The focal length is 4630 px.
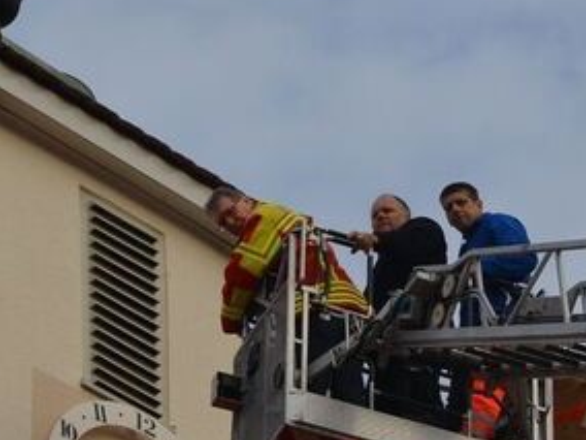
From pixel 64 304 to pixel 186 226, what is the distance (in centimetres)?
162

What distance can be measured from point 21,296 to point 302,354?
188 inches

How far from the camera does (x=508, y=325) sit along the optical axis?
24399 millimetres

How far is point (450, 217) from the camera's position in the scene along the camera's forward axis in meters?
25.3

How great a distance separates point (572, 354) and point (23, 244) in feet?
20.0

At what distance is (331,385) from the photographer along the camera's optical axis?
24.9 meters

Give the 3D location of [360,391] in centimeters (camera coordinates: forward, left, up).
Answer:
(2482, -36, -92)

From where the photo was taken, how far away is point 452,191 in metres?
25.4

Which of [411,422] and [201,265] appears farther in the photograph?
[201,265]

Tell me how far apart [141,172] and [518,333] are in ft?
21.8

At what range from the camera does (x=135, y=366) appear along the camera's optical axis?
29.6 m

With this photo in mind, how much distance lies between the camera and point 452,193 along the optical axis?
2537 cm

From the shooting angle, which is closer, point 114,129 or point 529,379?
point 529,379

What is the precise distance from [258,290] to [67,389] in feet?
11.0

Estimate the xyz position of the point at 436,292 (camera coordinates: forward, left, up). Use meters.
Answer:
(24.74, -0.77, -0.39)

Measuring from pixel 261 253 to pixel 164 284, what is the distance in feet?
15.3

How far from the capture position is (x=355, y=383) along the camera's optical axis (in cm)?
2483

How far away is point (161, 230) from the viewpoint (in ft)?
101

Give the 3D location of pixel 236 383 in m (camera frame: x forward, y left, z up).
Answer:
(25.76, 0.32, -0.91)

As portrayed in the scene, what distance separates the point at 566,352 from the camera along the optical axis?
2454 cm
